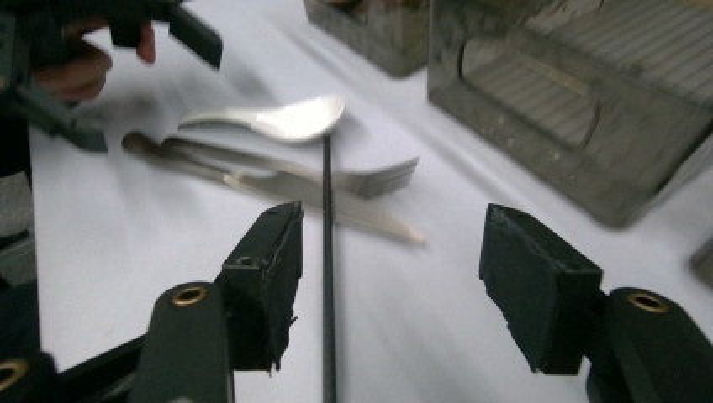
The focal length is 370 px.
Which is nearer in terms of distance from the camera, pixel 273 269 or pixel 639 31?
pixel 273 269

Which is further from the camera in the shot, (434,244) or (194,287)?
(434,244)

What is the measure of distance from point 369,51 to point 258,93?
96mm

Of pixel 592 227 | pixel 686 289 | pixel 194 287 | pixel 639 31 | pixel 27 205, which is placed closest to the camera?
pixel 194 287

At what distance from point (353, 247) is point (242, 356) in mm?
123

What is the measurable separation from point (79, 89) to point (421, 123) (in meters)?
0.234

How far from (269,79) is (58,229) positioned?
18.3 centimetres

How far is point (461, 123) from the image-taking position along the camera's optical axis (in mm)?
242

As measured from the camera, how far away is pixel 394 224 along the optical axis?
19.1 centimetres

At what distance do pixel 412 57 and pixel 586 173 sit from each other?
15.2 centimetres

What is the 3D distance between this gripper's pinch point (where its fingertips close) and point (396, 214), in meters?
0.093

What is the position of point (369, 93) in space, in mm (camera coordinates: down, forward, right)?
(-82, 277, 10)

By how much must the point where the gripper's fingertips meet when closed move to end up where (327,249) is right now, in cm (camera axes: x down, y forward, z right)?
(1.8, 7.7, -2.4)

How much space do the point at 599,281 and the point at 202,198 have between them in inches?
8.53

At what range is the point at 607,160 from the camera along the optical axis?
6.39 inches

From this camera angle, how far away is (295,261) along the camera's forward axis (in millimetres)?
94

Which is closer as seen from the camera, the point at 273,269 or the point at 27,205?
the point at 273,269

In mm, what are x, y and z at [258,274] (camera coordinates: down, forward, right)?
(14, 68, -18)

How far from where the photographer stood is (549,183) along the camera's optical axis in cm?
20.2

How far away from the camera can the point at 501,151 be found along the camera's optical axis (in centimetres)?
22.2

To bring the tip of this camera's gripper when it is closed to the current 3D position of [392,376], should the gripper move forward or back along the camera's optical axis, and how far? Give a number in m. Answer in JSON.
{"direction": "forward", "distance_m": 0.041}

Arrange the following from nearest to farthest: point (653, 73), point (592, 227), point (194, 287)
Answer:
point (194, 287) → point (592, 227) → point (653, 73)

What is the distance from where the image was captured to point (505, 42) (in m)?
0.177

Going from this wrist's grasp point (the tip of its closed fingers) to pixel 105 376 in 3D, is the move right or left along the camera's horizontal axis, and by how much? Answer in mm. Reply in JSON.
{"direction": "left", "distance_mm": 52}

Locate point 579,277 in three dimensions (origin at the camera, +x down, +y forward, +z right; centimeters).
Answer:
(1.4, 6.8, 4.2)

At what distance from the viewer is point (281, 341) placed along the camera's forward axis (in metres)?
0.081

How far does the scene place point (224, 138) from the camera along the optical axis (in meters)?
0.263
